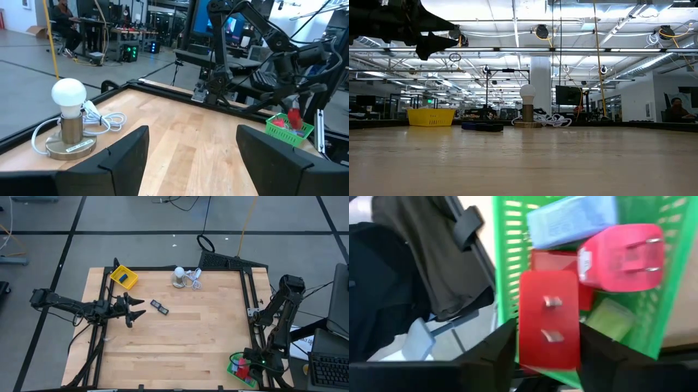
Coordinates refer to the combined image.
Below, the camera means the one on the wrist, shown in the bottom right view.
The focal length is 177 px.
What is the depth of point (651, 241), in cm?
8.8
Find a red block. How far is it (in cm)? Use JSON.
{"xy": [548, 318], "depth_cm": 8.3}
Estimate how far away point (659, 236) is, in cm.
8.8
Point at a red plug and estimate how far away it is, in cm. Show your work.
Position in the image: (624, 254)
Opposite edges: (620, 224), (620, 291)
Apparent size = 291 - 224 = 67 px
True size ≈ 3.4 cm
Depth = focal length × true size / apparent size = 177 × 3.4 / 67 = 9.0 cm
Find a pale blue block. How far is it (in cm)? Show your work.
Position in the image: (570, 220)
Opposite edges: (529, 230), (615, 207)
Apparent size = √((615 - 529)² + (230 - 207)²) = 89 px
True size ≈ 5.7 cm
Depth = focal length × true size / apparent size = 177 × 5.7 / 89 = 11.3 cm
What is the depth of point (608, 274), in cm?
9.3
